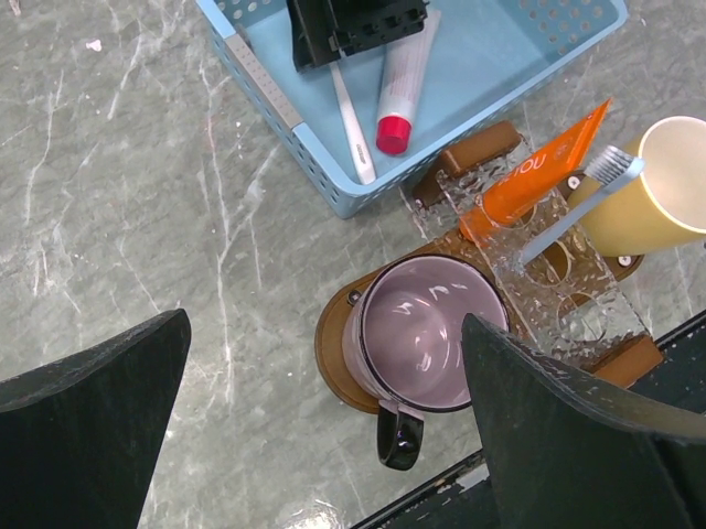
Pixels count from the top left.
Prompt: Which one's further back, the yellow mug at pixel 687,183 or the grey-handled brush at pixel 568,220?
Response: the yellow mug

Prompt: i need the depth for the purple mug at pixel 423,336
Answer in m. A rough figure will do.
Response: 0.35m

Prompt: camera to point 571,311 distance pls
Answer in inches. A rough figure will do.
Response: 12in

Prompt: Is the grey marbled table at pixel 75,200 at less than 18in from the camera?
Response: yep

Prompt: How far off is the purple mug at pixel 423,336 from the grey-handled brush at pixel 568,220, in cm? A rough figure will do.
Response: 13cm

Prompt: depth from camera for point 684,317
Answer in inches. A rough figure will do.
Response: 17in

